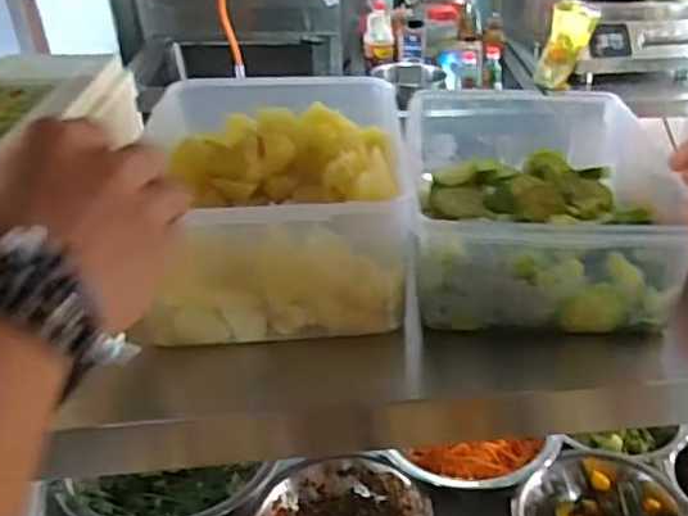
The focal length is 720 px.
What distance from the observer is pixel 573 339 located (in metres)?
0.504

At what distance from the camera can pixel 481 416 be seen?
806 mm

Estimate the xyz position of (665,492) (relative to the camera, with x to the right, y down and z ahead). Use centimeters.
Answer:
(31.8, 23.1, 65.8)

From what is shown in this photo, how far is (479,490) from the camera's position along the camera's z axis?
723 millimetres

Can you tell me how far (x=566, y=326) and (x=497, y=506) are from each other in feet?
1.032

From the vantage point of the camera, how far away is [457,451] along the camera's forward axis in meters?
0.743

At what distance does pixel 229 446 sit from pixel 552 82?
1.383 metres

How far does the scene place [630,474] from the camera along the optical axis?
2.237 ft

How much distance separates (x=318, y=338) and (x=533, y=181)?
234 millimetres

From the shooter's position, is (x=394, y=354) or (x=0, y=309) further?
(x=394, y=354)

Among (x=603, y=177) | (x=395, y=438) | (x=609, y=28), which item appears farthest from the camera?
(x=609, y=28)

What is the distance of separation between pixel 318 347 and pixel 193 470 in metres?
0.329

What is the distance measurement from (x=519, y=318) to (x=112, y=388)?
30.7cm

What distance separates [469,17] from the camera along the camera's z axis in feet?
7.137

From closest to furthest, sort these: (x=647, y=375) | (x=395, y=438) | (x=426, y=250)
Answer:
1. (x=426, y=250)
2. (x=647, y=375)
3. (x=395, y=438)

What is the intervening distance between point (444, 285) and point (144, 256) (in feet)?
0.664

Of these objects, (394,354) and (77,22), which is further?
(77,22)

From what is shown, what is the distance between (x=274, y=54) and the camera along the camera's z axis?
222.5cm

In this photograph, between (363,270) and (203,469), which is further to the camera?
(203,469)

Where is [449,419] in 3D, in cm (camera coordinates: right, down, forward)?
(12.3, 18.5, 80.6)

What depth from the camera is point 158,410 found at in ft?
1.897

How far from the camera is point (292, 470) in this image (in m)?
0.725

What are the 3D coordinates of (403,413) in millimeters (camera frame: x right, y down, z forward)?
(71, 179, 813)
